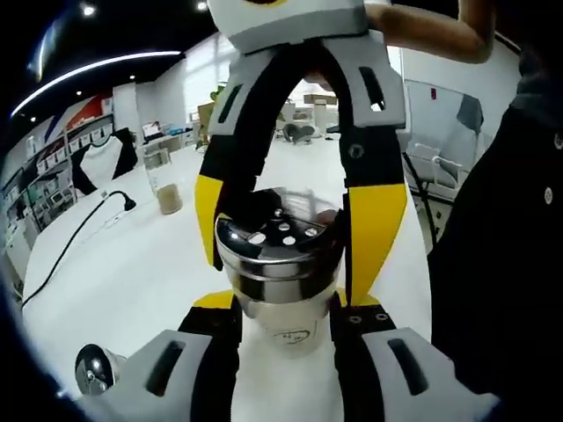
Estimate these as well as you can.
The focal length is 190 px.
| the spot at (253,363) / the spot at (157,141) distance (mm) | 3133 |
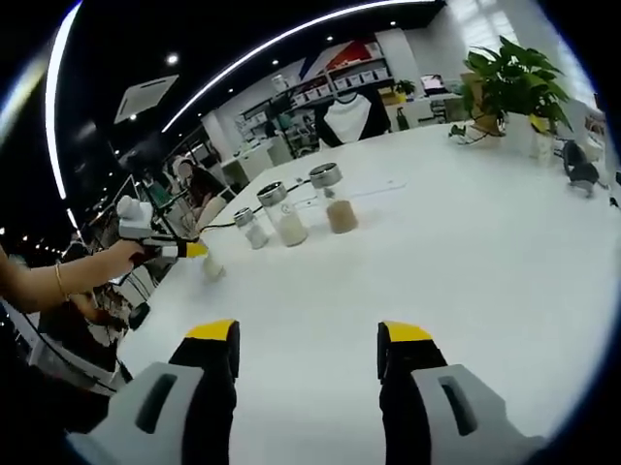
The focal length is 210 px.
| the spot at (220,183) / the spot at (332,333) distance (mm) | 2354 |
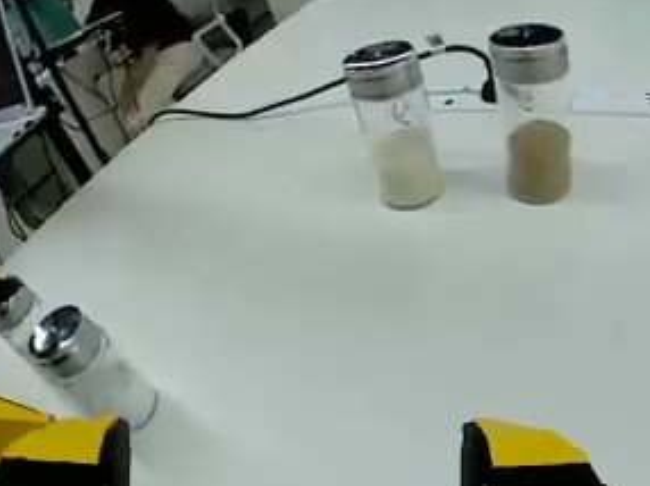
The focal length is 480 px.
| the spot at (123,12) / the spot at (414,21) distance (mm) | 1640 |
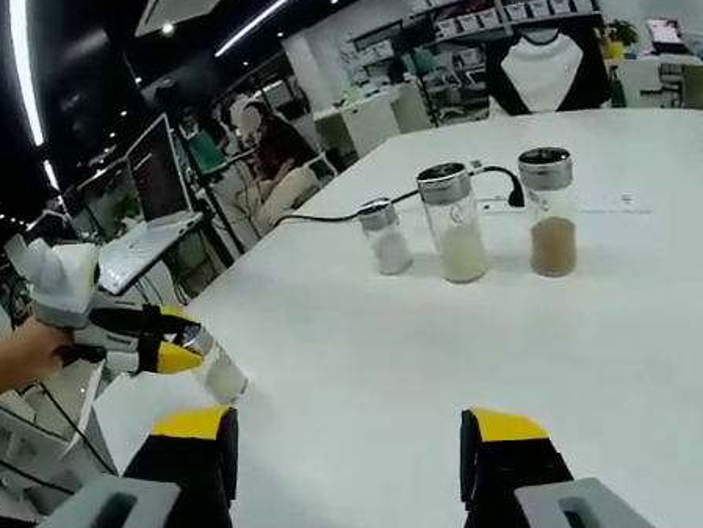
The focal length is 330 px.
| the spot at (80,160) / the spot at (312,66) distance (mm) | 4177 |
